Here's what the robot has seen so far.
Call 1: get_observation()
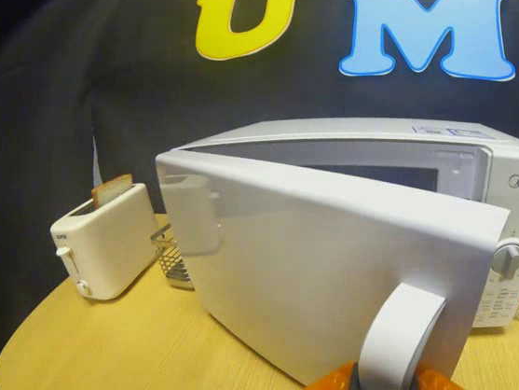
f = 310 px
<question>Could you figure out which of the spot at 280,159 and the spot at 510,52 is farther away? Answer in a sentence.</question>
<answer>The spot at 510,52 lies farther out.</answer>
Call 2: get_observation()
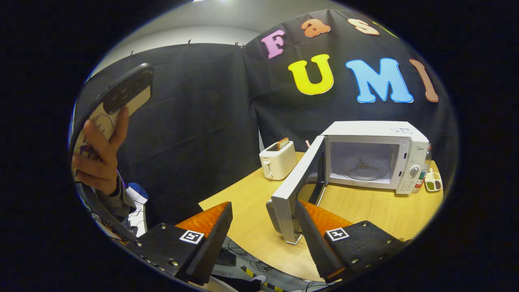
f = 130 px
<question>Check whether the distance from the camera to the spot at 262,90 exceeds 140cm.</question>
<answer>No</answer>
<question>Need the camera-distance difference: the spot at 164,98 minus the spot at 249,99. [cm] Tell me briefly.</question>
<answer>Just about -47cm.</answer>
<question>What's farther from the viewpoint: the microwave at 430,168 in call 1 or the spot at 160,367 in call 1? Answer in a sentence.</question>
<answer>The more distant is the spot at 160,367 in call 1.</answer>
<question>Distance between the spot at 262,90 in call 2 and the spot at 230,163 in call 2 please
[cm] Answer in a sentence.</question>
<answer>I get 76cm.</answer>
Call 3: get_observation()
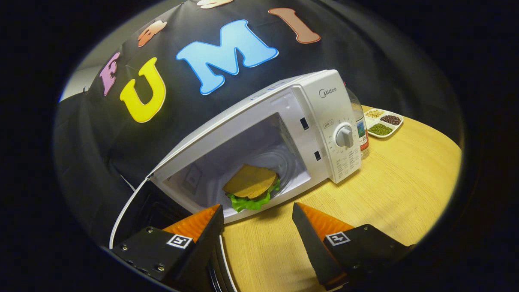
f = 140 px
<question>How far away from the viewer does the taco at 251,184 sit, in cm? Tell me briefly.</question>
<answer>26cm, roughly.</answer>
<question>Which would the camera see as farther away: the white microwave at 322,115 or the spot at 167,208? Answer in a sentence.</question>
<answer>The spot at 167,208 sits farther back.</answer>
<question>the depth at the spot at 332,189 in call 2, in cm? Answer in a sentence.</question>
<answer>The spot at 332,189 in call 2 sits about 48cm away.</answer>
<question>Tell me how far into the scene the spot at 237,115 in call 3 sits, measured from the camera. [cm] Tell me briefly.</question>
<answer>Roughly 18cm from the viewpoint.</answer>
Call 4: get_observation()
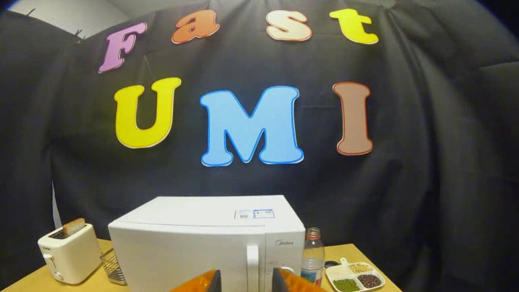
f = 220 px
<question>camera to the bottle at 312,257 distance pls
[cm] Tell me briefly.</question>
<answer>38cm.</answer>
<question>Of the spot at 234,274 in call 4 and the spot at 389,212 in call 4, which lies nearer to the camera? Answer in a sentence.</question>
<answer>The spot at 234,274 in call 4 is the nearer one.</answer>
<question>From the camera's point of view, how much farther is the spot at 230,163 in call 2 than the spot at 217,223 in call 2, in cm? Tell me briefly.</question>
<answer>About 96cm further away.</answer>
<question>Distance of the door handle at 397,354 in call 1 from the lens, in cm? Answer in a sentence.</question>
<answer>The camera is 9cm from the door handle at 397,354 in call 1.</answer>
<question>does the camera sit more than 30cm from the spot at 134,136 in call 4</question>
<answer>Yes</answer>
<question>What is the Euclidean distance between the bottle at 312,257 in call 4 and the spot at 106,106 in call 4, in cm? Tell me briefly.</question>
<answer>About 103cm, straight-line.</answer>
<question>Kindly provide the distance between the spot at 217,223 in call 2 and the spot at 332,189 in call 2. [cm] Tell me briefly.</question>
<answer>Around 52cm.</answer>
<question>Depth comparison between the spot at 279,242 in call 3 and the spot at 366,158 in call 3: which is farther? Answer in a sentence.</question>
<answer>I'd go with the spot at 366,158 in call 3.</answer>
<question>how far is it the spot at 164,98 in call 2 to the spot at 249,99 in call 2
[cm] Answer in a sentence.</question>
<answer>That's roughly 73cm.</answer>
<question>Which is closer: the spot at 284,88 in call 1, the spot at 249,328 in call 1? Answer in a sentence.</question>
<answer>I'd say the spot at 249,328 in call 1.</answer>
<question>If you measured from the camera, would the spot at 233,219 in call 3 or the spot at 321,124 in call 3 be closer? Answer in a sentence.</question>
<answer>That would be the spot at 321,124 in call 3.</answer>
